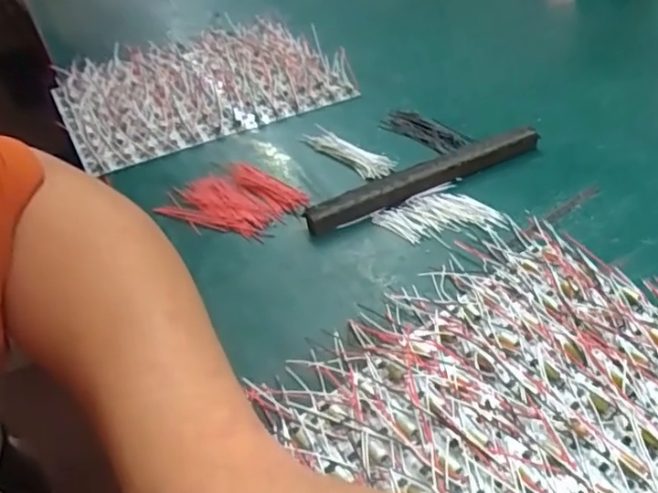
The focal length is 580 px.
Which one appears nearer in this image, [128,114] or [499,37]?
[128,114]

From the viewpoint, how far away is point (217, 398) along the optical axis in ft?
0.859

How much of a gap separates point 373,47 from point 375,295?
0.848 m

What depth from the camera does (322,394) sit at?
353 millimetres

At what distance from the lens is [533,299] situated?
0.383 meters

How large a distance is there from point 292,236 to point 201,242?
0.246 ft

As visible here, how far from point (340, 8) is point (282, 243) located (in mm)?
751

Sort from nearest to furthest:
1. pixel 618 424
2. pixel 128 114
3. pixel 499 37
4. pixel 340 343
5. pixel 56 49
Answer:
1. pixel 618 424
2. pixel 340 343
3. pixel 128 114
4. pixel 56 49
5. pixel 499 37

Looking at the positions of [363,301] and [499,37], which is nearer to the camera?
[363,301]

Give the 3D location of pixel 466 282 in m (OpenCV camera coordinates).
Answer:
(0.101, 0.026, 0.411)

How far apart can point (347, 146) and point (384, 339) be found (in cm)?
26.6

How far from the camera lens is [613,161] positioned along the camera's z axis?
516mm

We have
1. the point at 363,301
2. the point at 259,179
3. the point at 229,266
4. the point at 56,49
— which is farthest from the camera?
the point at 56,49

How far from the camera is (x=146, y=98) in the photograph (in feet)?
2.413

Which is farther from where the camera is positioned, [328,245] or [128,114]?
[128,114]

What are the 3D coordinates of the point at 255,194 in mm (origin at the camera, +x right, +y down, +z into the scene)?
(-62, -46, 550)

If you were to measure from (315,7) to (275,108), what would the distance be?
0.508m

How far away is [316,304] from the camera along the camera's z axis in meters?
0.423

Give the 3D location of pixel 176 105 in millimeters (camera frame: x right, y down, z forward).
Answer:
(-163, -157, 715)

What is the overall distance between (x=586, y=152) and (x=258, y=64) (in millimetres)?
426

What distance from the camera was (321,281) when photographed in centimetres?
44.6

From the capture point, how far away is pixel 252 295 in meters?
0.440

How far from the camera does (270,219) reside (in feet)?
1.698
